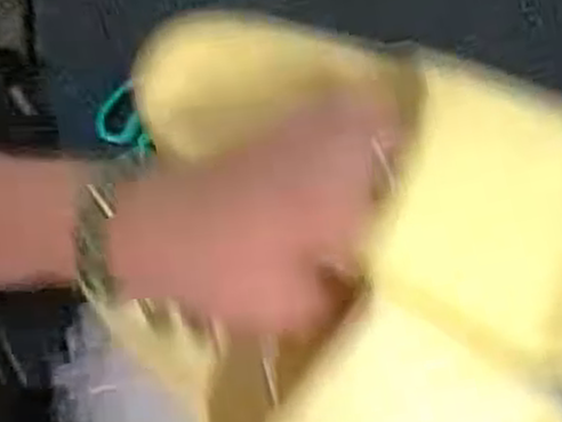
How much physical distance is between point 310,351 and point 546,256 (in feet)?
0.328

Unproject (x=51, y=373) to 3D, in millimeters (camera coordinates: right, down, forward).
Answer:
(-168, 119, 661)

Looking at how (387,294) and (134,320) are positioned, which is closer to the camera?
(387,294)

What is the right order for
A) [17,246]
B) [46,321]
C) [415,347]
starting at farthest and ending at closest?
[46,321], [17,246], [415,347]

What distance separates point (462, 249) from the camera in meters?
0.341

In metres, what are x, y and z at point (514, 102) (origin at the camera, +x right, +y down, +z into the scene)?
(0.095, -0.044, 0.358)

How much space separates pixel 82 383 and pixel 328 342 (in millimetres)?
378

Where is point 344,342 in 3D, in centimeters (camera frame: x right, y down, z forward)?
(2.4, 4.9, 33.4)

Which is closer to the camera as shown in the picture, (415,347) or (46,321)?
(415,347)

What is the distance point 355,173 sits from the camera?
0.334 metres

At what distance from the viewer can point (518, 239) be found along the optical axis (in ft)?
1.133

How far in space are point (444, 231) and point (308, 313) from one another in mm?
61

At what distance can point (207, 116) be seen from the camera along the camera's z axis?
413mm

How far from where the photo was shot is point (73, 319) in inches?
26.34

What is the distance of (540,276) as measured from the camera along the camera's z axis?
346 millimetres

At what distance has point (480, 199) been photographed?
0.343 m

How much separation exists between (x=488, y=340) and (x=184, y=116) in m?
0.171

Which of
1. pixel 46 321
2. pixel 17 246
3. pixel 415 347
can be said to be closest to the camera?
pixel 415 347

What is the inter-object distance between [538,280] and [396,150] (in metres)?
0.076

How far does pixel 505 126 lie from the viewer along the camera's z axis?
0.351 metres

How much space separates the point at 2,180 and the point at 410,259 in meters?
0.165

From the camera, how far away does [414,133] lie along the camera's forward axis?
0.346 meters
